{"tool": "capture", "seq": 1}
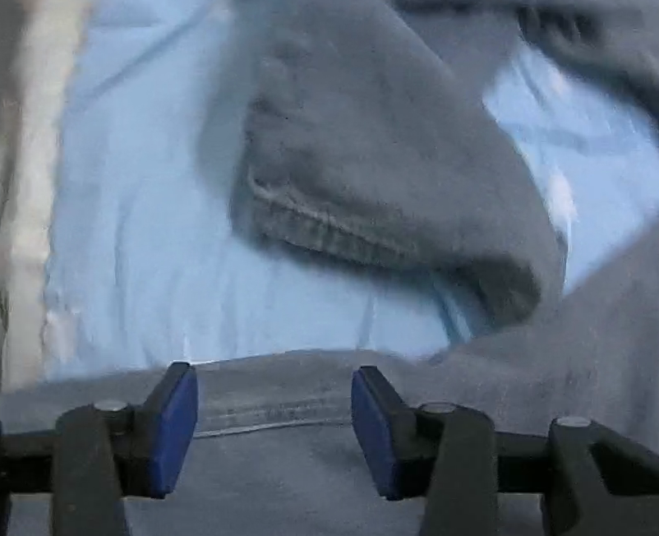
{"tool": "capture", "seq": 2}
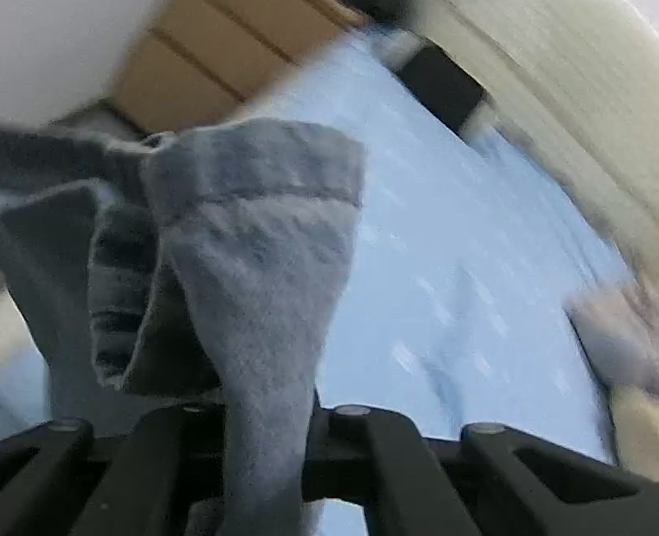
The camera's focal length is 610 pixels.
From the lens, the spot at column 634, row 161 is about 145cm away.
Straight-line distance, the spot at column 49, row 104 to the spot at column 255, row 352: 122cm.
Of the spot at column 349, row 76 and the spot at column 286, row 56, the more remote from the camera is the spot at column 286, row 56.
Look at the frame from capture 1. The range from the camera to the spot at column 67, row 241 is 29cm.
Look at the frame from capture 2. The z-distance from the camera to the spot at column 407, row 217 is 87cm.
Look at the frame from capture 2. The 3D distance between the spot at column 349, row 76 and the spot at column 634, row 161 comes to 86cm.
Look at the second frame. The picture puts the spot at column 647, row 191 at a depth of 147cm.
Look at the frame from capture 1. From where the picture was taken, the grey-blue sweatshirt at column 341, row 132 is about 30cm away.
